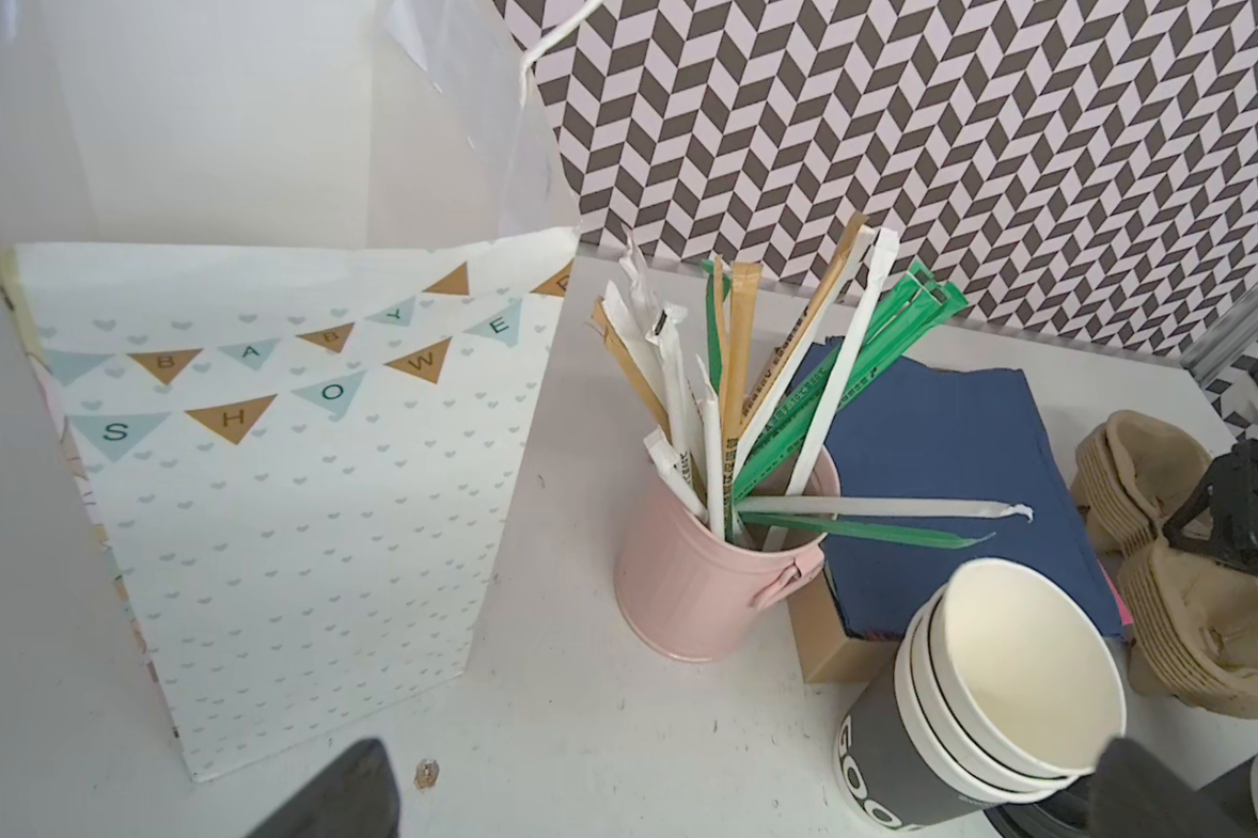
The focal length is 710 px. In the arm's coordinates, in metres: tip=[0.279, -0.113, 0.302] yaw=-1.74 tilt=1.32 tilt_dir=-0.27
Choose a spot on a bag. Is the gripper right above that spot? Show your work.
Bag: pixel (227, 74)
Going straight down, the gripper lands: below the image
Offset right in the image ≈ -0.185 m
Offset up in the image ≈ 0.263 m
Image right, in the arm's axes = (cos(yaw), sin(yaw)) = (cos(-1.74), sin(-1.74)) = (-0.168, -0.986)
Image up, in the arm's axes = (-sin(yaw), cos(yaw)) = (0.986, -0.168)
Move = offset right × image right + offset up × image up = -0.185 × (-0.168, -0.986) + 0.263 × (0.986, -0.168) = (0.290, 0.138) m
New position = tip + move = (0.279, -0.113) + (0.290, 0.138) = (0.569, 0.025) m
Distance to move = √(0.290² + 0.138²) = 0.321 m
Lined up (within 0.02 m)? 0.321 ≥ 0.02, so no
